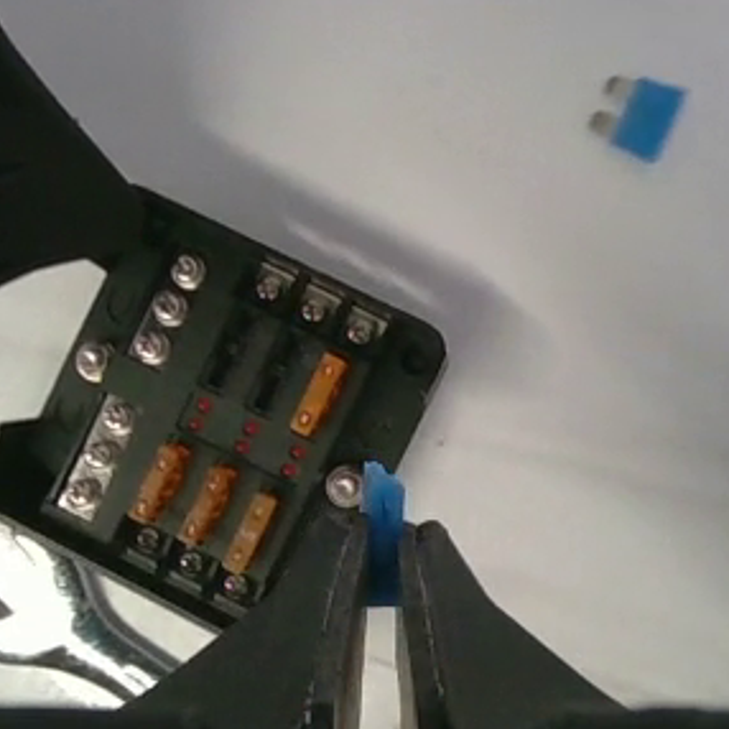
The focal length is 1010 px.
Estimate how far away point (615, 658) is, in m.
0.252
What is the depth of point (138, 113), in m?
0.263
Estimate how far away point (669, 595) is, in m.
0.251
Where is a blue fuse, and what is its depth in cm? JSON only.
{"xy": [643, 113], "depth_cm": 25.0}
